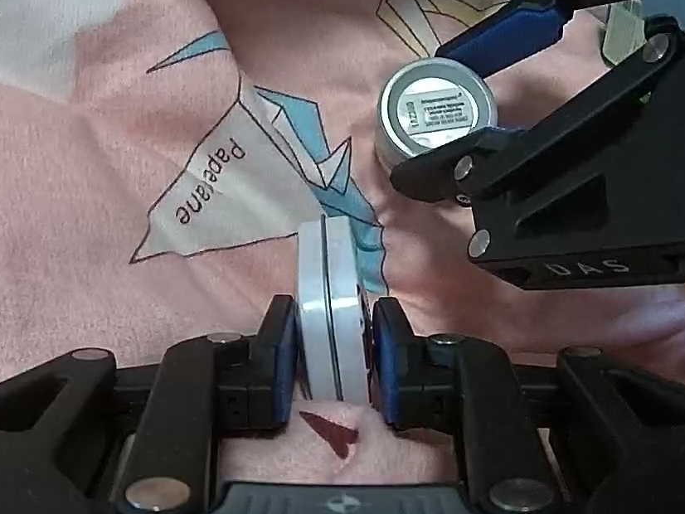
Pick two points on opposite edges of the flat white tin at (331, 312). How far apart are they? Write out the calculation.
True size ≈ 1.5 cm
Opposite edges: (298, 316), (365, 310)
Size in the image = √((365 - 298)² + (316 - 310)²) = 67 px
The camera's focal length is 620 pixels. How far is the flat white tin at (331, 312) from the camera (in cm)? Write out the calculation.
Depth = focal length × true size / size in the image = 620 × 1.5 / 67 = 13.9 cm
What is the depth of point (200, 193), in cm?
18.1
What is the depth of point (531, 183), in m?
0.139
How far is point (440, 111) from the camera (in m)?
0.206
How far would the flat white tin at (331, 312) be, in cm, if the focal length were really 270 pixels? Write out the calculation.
Depth = focal length × true size / size in the image = 270 × 1.5 / 67 = 6.0 cm
